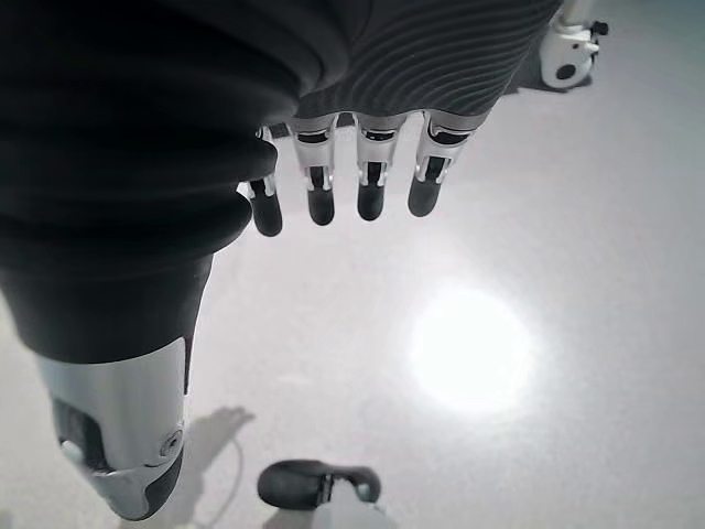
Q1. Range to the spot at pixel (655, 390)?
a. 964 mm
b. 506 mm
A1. b

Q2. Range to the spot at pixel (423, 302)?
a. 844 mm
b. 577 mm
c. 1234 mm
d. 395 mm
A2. b

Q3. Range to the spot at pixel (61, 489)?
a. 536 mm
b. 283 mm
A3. a

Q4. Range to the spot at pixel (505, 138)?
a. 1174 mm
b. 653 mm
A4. b

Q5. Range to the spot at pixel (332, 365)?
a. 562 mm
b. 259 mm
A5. a

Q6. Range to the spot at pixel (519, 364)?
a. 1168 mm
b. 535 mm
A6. b

